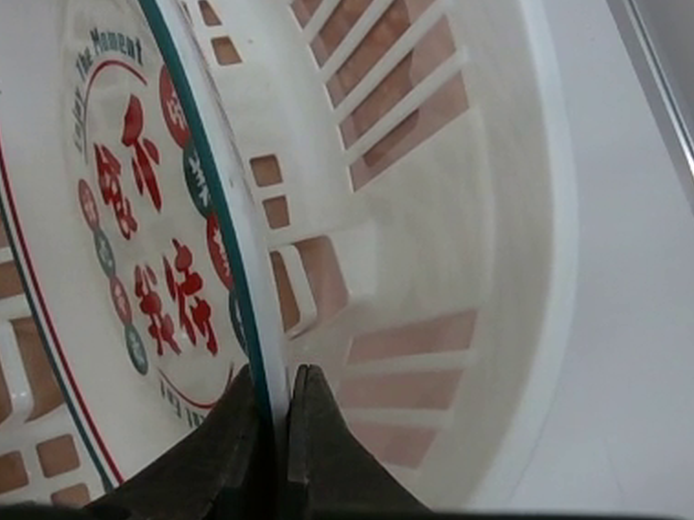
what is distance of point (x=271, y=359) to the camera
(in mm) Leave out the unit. 119
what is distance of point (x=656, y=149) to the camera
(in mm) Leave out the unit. 467
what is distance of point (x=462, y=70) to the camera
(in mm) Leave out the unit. 264
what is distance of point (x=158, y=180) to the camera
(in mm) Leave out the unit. 177
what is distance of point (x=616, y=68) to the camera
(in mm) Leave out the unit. 472
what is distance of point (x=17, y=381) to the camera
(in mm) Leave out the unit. 262
